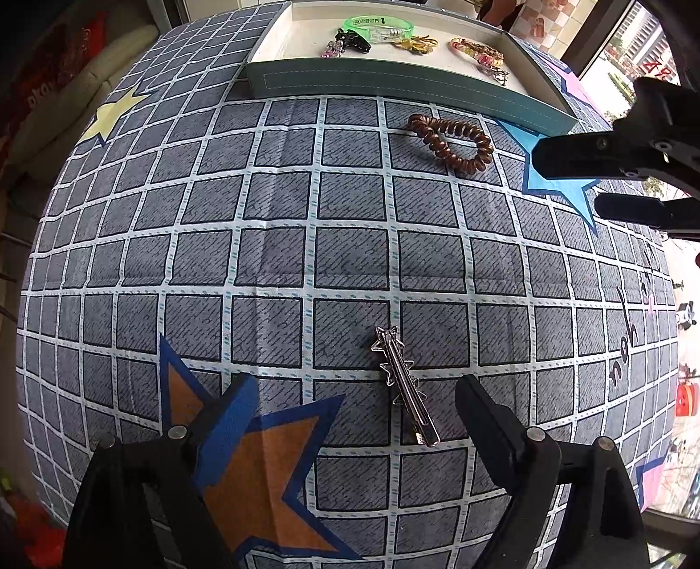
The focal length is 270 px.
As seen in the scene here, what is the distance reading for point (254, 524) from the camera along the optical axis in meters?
0.10

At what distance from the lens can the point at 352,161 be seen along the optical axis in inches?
6.23

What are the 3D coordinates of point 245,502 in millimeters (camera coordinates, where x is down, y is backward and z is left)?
(114, -104, 57)

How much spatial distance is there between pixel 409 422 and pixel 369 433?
2.0 cm

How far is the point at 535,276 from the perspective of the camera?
145 mm

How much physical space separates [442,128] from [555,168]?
10.2cm

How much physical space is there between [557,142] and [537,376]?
0.13 metres

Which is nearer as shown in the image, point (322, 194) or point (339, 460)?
point (339, 460)

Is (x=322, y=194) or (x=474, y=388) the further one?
(x=322, y=194)

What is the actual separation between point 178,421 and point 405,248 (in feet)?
0.51

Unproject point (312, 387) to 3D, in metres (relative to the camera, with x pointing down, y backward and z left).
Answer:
(0.049, -0.124, 0.018)

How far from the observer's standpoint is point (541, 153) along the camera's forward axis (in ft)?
0.29

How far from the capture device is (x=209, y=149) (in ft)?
0.52

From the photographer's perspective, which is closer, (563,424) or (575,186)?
(563,424)

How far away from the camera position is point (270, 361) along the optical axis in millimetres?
126

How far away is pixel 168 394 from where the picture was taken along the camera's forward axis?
0.12 meters

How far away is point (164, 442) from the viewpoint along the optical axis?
6.0cm

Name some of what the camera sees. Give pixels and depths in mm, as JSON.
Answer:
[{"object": "tray", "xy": [397, 81], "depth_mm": 162}, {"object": "worktop", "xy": [272, 246], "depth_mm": 140}, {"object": "silver hair clip", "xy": [404, 387], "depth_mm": 119}]
